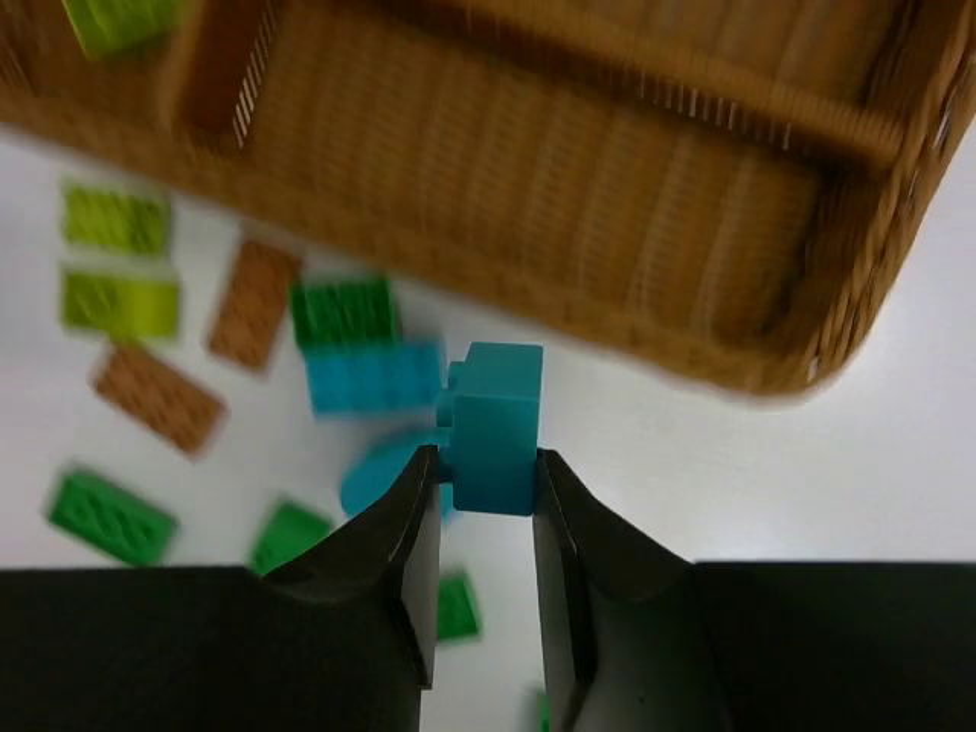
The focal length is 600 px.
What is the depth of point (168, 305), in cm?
28.8
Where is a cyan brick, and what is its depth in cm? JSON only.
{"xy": [490, 400], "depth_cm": 12.7}
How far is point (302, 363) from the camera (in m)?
0.294
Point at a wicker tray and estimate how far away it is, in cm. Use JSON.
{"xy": [690, 183], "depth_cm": 26.3}
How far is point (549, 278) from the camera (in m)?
0.274
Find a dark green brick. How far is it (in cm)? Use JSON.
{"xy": [93, 510], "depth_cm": 30.5}
